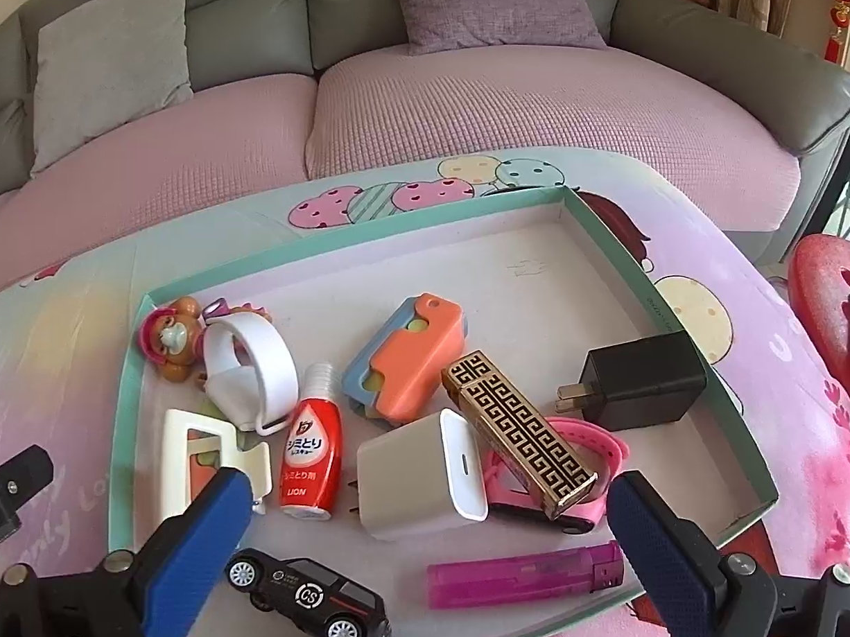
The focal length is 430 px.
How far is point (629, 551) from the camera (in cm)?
8.9
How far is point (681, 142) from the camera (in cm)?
44.6
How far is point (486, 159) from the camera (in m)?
0.355
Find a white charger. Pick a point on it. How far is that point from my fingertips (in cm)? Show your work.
Where the fingertips would meet: pixel (429, 464), depth ≈ 12.9 cm
White charger: pixel (419, 475), depth ≈ 14.8 cm
Ahead = object depth − fingertip depth = 14.8 − 12.9 = 1.9 cm
Right of the fingertips ≈ -0.3 cm
Down from the fingertips ≈ 0.9 cm
Total distance = √(ahead² + right² + down²) = √(1.9² + (-0.3)² + 0.9²) = 2.1 cm
